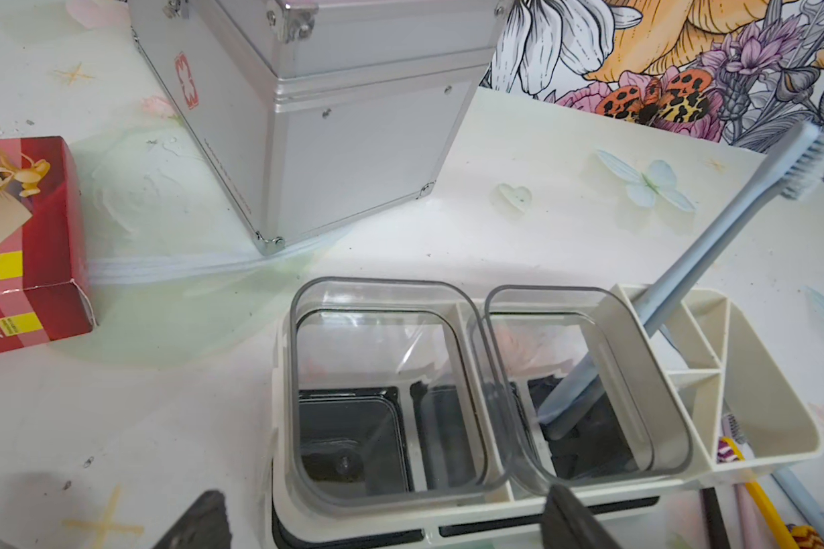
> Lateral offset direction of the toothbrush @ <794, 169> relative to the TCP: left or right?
right
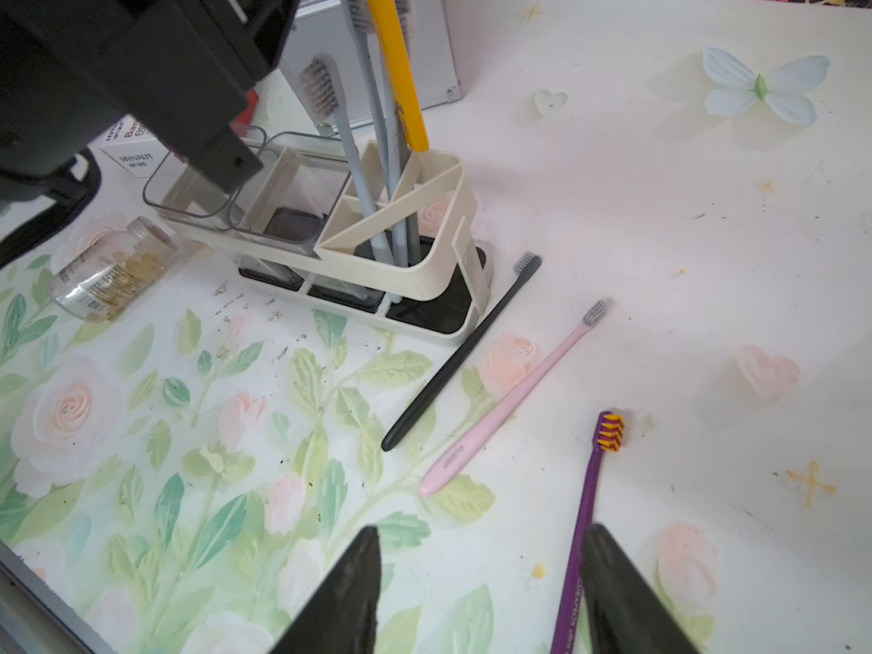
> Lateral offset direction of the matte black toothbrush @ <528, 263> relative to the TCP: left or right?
right
